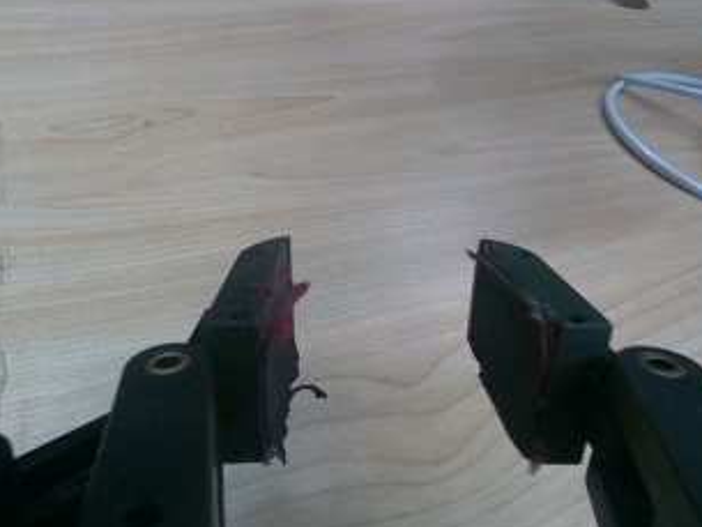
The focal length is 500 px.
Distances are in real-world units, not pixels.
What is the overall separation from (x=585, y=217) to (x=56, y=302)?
0.21 m

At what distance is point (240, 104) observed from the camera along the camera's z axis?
24.4 cm

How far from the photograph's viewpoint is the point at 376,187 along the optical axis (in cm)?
21.9

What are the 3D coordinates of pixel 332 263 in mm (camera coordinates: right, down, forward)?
(-7, 0, 187)

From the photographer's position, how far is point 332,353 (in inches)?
6.38

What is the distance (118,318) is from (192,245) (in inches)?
1.50

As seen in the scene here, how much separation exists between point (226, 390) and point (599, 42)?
1.293ft

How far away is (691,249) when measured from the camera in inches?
8.86

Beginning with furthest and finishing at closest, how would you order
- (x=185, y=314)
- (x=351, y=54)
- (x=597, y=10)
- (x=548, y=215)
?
1. (x=597, y=10)
2. (x=351, y=54)
3. (x=548, y=215)
4. (x=185, y=314)

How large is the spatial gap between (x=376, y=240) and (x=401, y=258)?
1.3 centimetres

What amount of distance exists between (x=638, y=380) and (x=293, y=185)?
0.17 meters

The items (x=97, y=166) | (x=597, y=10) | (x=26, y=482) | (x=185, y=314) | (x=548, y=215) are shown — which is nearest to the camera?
(x=26, y=482)

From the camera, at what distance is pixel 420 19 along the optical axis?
1.125ft

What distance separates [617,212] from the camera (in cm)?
23.4

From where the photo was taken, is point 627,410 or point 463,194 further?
point 463,194

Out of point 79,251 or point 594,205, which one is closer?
point 79,251

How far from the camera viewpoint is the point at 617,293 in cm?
20.0

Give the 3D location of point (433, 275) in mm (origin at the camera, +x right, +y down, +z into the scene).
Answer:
(31, 4, 191)

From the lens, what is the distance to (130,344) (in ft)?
0.50

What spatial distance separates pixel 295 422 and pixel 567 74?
0.942ft

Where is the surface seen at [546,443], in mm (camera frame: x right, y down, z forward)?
(31, 29, 80)

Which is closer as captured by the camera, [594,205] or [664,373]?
[664,373]

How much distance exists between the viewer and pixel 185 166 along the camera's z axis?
20.9cm
